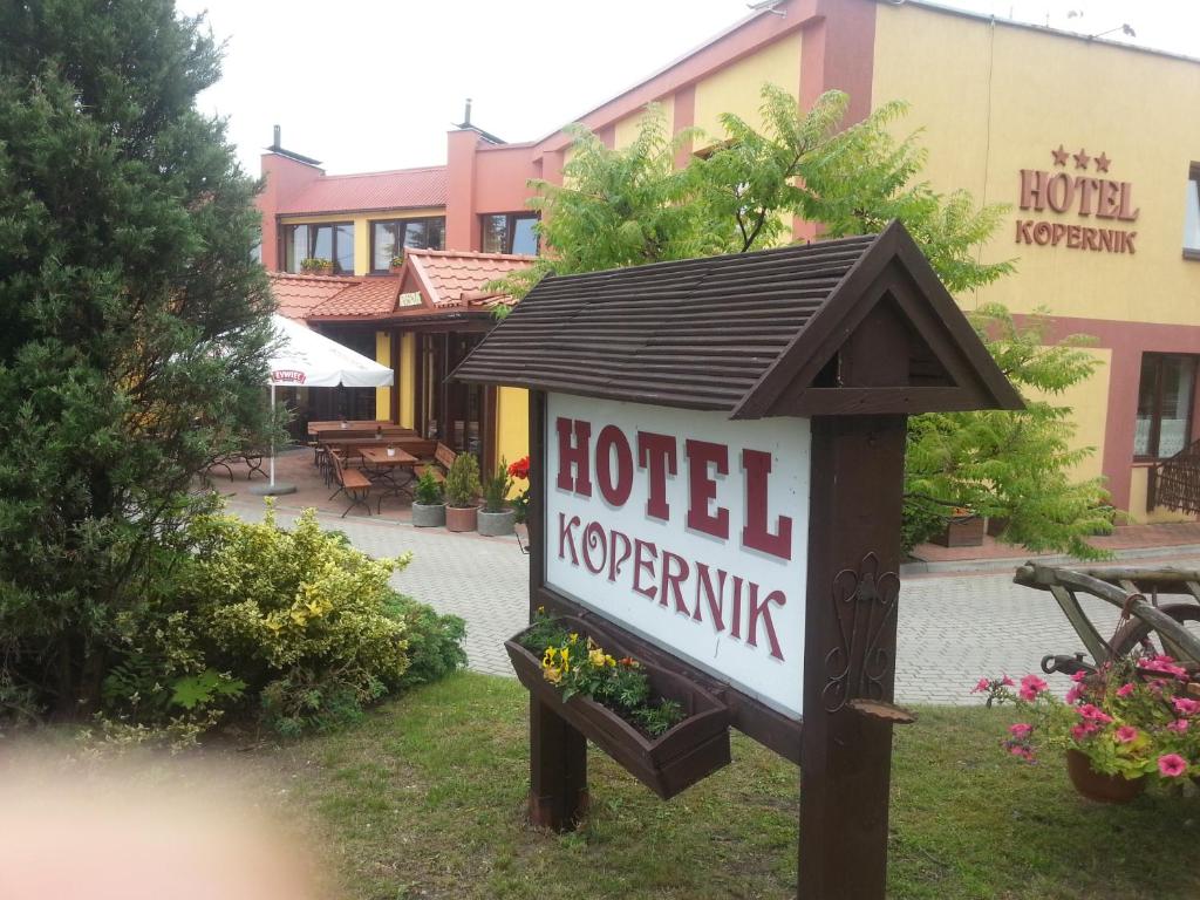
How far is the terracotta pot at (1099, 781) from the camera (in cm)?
446.1
